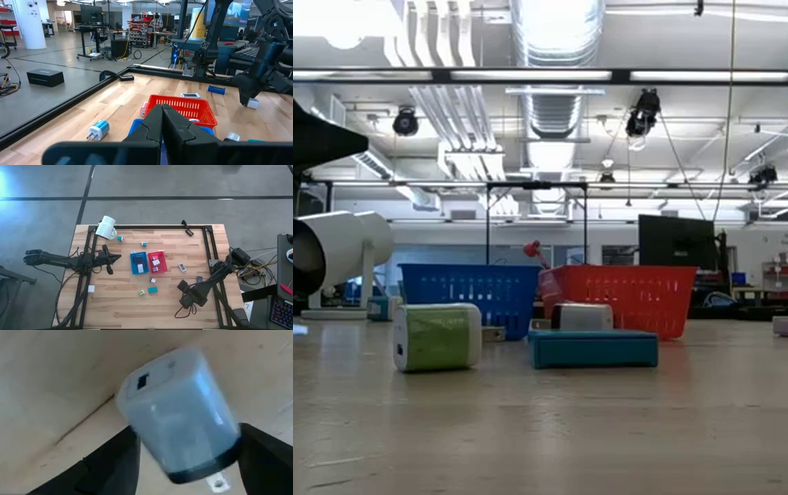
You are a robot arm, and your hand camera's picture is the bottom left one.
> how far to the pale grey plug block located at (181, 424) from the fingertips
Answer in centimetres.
~2.2 cm
